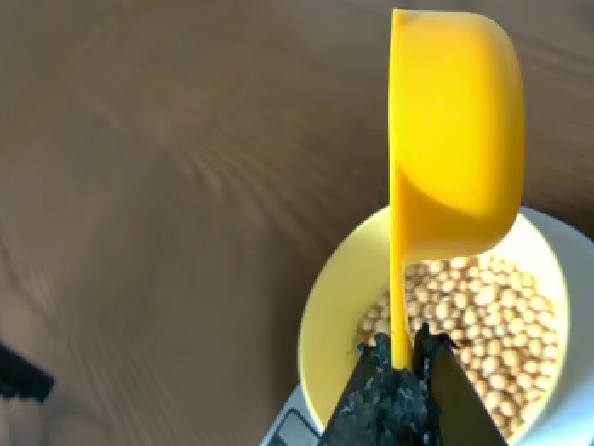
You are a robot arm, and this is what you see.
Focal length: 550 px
**Camera-to-surface at <39, 230> range, in centimeters?**
65 centimetres

**What is the direct line distance between the surface at <167, 120> and the surface at <142, 200>, in centimeters?**
10 centimetres

**From the camera, how far is the surface at <147, 230>, in centimeters?**
53 centimetres

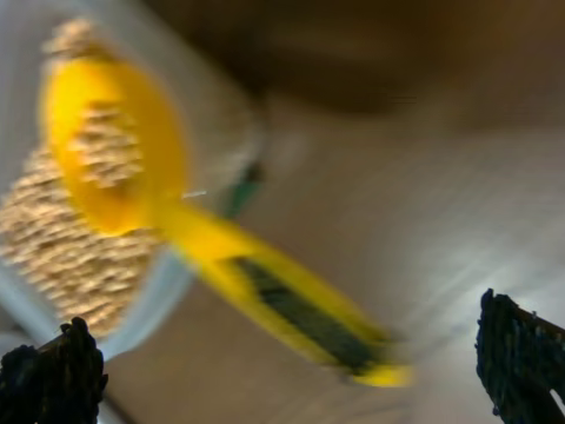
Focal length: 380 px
**Camera-to-surface at <487, 375> range, in centimeters?**
8 centimetres

**What is the direct line distance between the surface at <214, 306> and the surface at <238, 112>, in centimeters?**
13 centimetres

**From the camera, how far is the surface at <538, 353>, in centimeters?**
7 centimetres

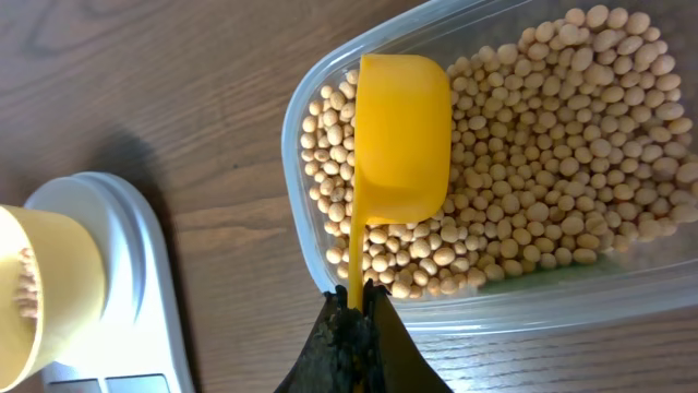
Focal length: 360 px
**Camera-to-surface at <368, 373> range, in centimeters?**
6 centimetres

**What is the direct line distance between the surface at <533, 153> and the surface at <168, 134>, in centimeters?**
25 centimetres

**From the camera, how far is the surface at <168, 134>, in centimeters?**
27 centimetres

